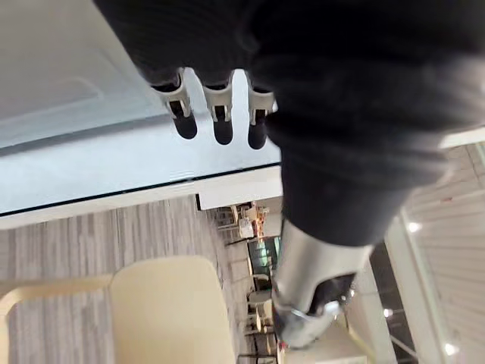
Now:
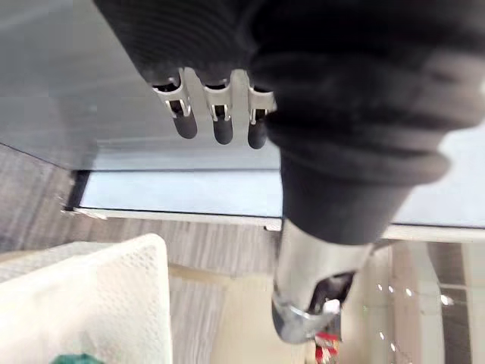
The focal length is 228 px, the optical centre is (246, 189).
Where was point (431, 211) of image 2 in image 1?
hidden
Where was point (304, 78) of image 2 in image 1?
on the gripper
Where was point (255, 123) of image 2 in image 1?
on the gripper
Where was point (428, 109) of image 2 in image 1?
on the gripper
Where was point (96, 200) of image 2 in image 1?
out of view
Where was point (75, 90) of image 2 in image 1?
out of view
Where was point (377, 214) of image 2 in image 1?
on the gripper
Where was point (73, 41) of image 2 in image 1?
out of view
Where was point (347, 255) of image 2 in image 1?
on the gripper
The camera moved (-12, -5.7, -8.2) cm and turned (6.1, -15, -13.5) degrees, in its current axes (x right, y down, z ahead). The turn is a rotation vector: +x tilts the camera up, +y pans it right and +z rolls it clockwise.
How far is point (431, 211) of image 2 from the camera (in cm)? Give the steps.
Same point in image 1: hidden, so can't triangulate
Estimated depth: about 43.7 cm
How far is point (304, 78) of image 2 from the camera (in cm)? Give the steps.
Same point in image 1: it moves with the camera, so can't triangulate
Estimated depth: about 4.8 cm
